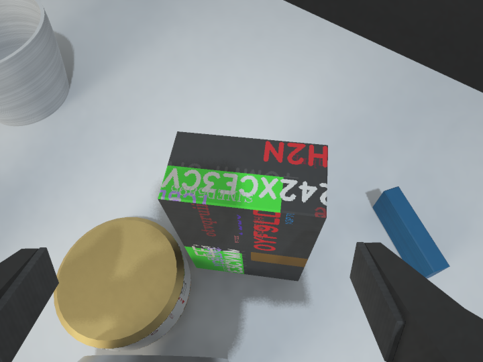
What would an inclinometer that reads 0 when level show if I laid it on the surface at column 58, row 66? 77 deg
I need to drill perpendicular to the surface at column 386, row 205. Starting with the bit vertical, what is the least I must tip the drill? 90 deg
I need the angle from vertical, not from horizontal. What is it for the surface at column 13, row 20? 11 deg
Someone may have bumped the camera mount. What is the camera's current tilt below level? 60 deg
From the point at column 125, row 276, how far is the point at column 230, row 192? 11.1 cm
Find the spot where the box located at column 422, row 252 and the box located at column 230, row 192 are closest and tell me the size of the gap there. 6.2 cm
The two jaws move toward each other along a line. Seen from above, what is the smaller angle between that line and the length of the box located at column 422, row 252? 73 deg
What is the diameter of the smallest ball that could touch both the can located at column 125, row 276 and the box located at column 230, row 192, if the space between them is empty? 0.5 cm
